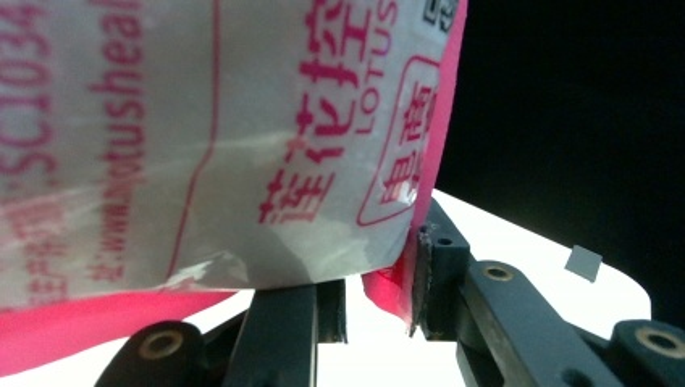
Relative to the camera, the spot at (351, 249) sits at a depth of 6.8 centimeters.
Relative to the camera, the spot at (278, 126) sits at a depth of 4.7 centimeters.
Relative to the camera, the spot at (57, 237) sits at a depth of 4.5 centimeters.
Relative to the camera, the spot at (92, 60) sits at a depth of 3.7 centimeters.
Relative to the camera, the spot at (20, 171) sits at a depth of 4.0 centimeters.
